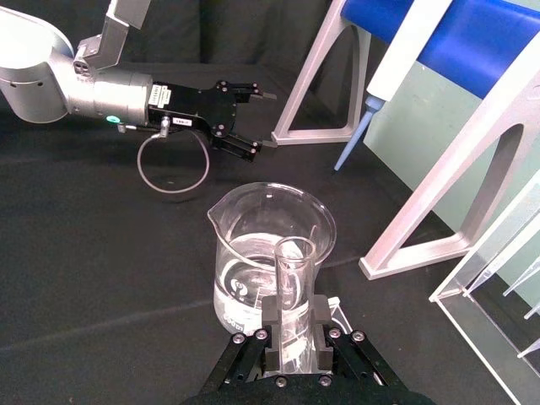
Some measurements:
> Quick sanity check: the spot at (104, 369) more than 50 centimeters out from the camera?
Nope.
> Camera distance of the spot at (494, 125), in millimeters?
Approximately 267 millimeters.
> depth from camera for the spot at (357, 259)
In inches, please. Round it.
Approximately 16 inches.
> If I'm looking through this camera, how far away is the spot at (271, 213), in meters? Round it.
Approximately 0.30 meters.
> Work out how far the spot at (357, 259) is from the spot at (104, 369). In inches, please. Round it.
Approximately 11 inches.
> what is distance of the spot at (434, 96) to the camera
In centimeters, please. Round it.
Approximately 79 centimeters.
